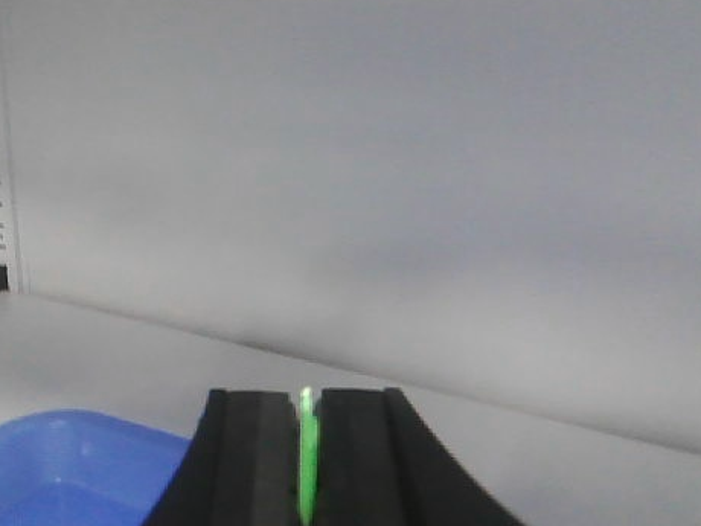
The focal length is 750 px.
Q: How far into the scene is the surface at [147, 192], counting from the camera (centimeters)? No need to be exact.
A: 59
Q: Taking depth into account, what's the distance between the surface at [160, 400] and the surface at [147, 192] (centimeters)? No need to be exact.
A: 18
Q: Say the depth of the surface at [639, 357]. Use centimeters. No need to be exact.
A: 46
